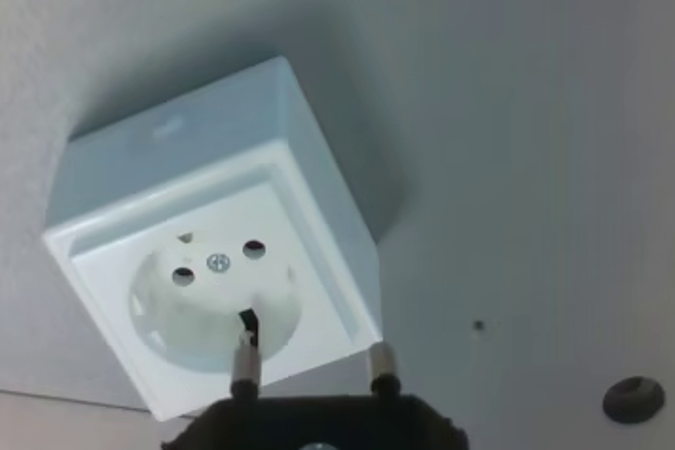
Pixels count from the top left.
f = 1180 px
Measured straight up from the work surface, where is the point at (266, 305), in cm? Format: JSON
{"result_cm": 3.5}
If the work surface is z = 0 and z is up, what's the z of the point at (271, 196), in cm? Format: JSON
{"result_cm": 4.7}
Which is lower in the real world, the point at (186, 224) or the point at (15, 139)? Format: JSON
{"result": "point at (15, 139)"}
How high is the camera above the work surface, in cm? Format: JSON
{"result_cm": 26.5}
